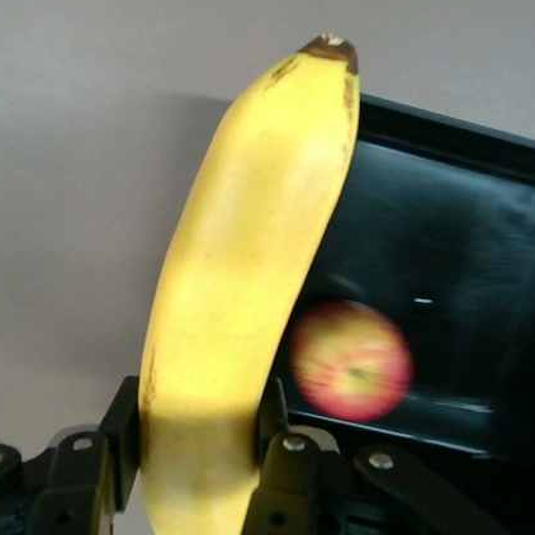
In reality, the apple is 8.0 centimeters wide.
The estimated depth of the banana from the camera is 12.1 centimeters.
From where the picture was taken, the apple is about 30.4 centimeters away.
